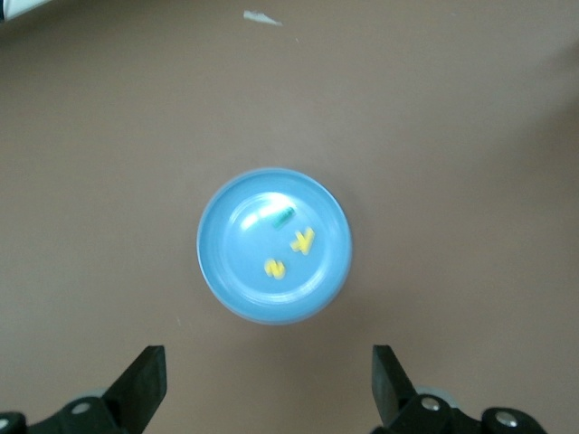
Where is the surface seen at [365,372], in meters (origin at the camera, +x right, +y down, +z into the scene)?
(0.099, 0.203, 0.469)

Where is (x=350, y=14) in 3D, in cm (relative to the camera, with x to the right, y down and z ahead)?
(7.9, -28.1, 47.4)

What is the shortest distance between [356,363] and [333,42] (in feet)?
1.426

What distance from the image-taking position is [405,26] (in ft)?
1.550

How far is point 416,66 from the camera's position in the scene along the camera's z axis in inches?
18.58

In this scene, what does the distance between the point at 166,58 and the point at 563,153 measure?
0.555 metres

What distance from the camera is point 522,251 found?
0.467m

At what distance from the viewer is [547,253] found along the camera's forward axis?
1.529 ft

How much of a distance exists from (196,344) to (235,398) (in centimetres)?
9.0

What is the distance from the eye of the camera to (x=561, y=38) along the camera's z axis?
1.538 feet

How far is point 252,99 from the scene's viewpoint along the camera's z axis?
476 mm

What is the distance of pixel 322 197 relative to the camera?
45.6cm

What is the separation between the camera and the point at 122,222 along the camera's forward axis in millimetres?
478

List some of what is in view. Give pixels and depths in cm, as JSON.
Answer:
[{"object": "blue plate", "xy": [226, 272], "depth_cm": 46.3}]

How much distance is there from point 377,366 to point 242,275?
0.341 m
